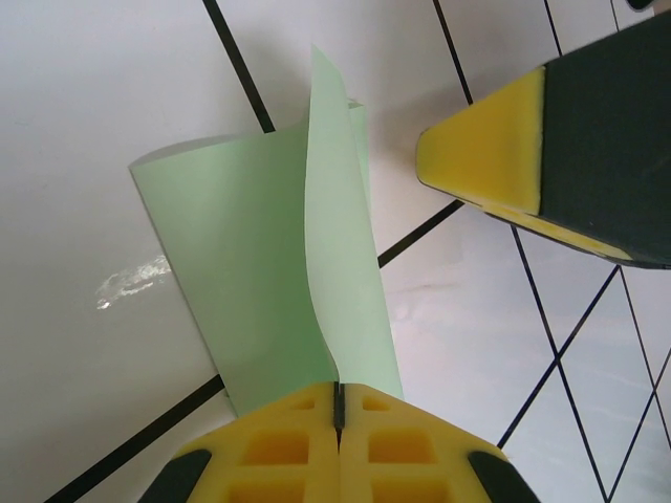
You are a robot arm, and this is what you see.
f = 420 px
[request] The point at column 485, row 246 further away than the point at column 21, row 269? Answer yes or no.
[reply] Yes.
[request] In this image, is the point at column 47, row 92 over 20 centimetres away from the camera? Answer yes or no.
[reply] No.
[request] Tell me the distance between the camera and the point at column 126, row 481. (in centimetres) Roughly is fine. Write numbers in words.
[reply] Nine centimetres.
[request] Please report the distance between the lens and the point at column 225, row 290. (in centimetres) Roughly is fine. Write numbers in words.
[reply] Eleven centimetres.
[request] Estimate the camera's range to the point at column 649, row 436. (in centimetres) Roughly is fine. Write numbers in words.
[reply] Twenty-eight centimetres.
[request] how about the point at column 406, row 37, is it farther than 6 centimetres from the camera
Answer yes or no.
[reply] Yes.
